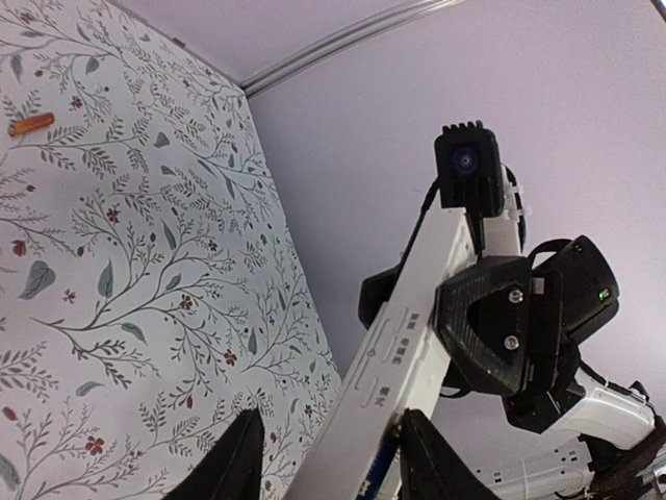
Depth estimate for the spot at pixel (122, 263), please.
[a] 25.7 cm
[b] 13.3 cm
a

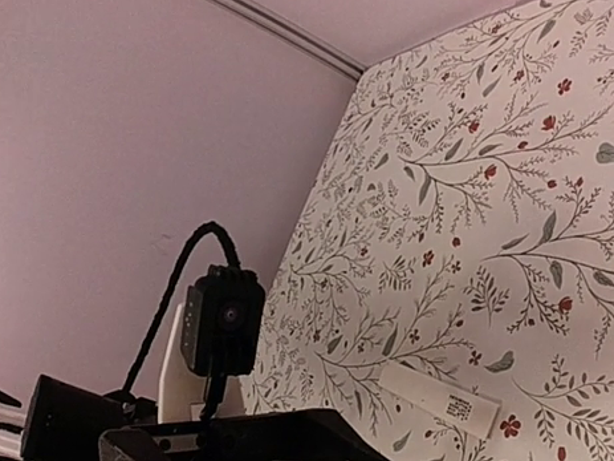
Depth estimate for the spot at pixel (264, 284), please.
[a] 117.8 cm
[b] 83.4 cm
b

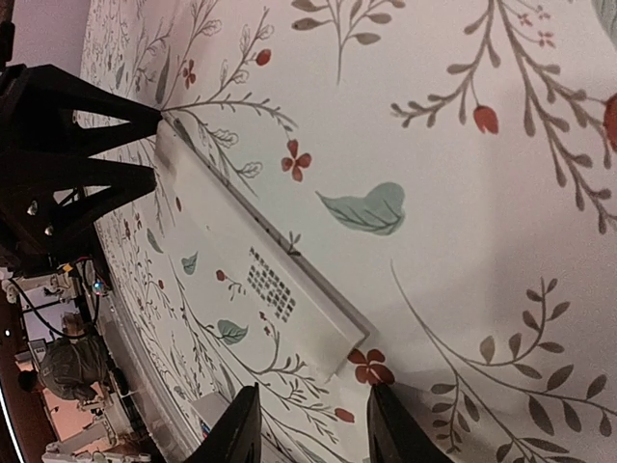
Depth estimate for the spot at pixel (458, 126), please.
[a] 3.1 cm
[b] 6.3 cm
b

